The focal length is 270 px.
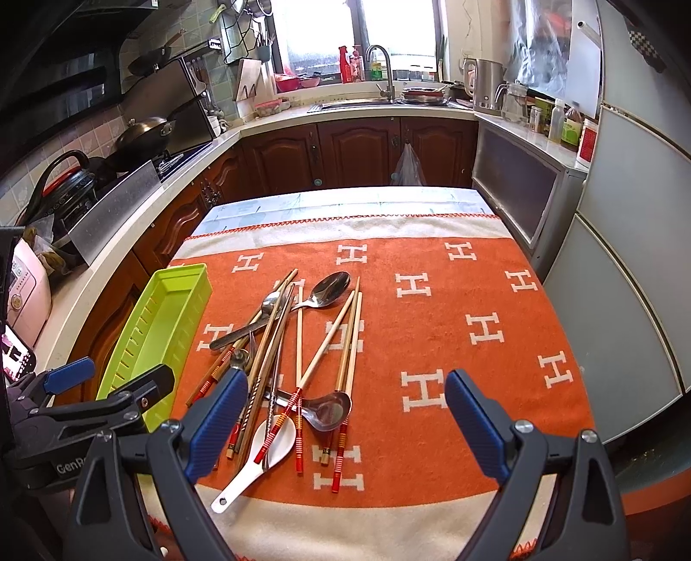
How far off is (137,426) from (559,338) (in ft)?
1.355

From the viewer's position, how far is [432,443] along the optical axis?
21.4 cm

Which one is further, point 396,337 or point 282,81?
point 282,81

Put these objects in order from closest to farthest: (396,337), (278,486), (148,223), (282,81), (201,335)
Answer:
1. (278,486)
2. (396,337)
3. (201,335)
4. (148,223)
5. (282,81)

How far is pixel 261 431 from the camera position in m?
0.229

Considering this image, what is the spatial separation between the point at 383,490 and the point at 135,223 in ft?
2.117

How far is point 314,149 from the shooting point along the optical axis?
104.6cm

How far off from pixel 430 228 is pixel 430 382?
279mm

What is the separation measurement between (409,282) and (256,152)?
1061 millimetres

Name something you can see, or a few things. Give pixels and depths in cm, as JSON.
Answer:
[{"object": "orange cloth", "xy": [475, 302], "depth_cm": 32.0}]

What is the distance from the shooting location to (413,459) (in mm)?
206

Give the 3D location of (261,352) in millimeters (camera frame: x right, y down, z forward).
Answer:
(-98, 64, 289)

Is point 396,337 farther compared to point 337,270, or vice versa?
point 337,270

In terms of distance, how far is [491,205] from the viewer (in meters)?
0.935

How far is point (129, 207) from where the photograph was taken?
0.452 meters

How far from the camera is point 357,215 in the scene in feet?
1.574

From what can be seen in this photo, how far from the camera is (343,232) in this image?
445 mm

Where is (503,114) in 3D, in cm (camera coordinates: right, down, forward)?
(68.2, -79.4, 78.7)
